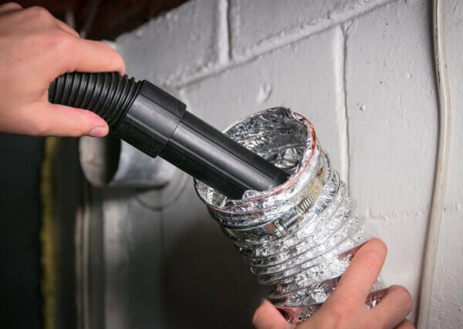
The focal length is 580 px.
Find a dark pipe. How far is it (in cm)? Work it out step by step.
Position in the image: (167, 130)
Edges: (58, 77), (280, 184)
Apparent span = √((280 - 58)² + (184 - 77)²) = 246 px
Real span ≈ 20.8 cm
Distance from the camera = focal length · real span / apparent span = 580 · 20.8 / 246 = 49.0 cm
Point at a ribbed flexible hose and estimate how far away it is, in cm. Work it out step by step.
Position in the image: (96, 93)
Edges: (49, 88), (134, 97)
Apparent span = √((134 - 49)² + (97 - 88)²) = 85 px
Real span ≈ 7.0 cm
Distance from the camera = focal length · real span / apparent span = 580 · 7.0 / 85 = 47.8 cm
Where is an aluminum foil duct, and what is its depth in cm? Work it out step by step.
Position in the image: (292, 215)
Edges: (262, 112), (316, 310)
Apparent span = √((316 - 262)² + (310 - 112)²) = 205 px
Real span ≈ 18.0 cm
Distance from the camera = focal length · real span / apparent span = 580 · 18.0 / 205 = 50.9 cm
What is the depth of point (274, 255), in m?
0.508
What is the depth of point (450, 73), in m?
0.547
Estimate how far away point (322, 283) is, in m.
0.516
